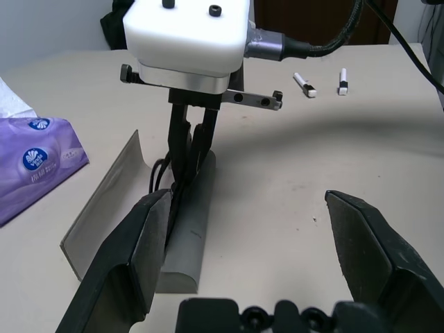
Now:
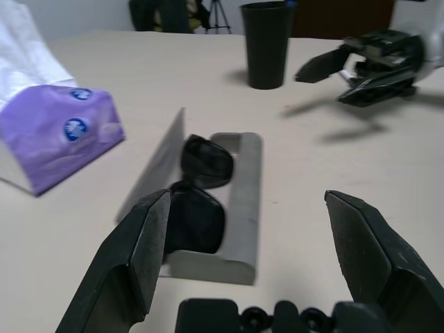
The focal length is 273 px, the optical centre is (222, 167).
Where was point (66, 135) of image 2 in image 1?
[26, 165]
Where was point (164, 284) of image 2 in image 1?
hidden
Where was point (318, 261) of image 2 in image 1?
[258, 265]
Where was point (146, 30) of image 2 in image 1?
[120, 48]
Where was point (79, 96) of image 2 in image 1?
[37, 126]
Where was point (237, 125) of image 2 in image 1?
hidden
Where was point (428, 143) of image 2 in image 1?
[368, 145]
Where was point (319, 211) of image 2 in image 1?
[263, 218]
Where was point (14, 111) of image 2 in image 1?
out of view
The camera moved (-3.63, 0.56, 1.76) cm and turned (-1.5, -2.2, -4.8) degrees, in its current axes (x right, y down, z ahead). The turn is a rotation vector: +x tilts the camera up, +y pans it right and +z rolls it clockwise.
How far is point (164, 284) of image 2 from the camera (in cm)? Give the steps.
Same point in image 1: hidden, so can't triangulate
Estimated depth ≈ 17.5 cm
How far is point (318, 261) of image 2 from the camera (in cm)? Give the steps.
Same point in image 1: (258, 265)
Lens distortion: small
With the camera's turn undone = (258, 265) rotated by (1.5, 2.2, 4.8) degrees = (260, 261)
Disparity in x = 260 − 318 = -58 px
Pixels from centre = 260 − 222 = 38 px
Depth = (focal length × move right − pixels from centre × move ahead) / disparity = (273 × (-3.63) − 38 × 1.76) / (-58) = (-990.99 − 66.88) / (-58) = -1057.87 / (-58) = 18.2 cm
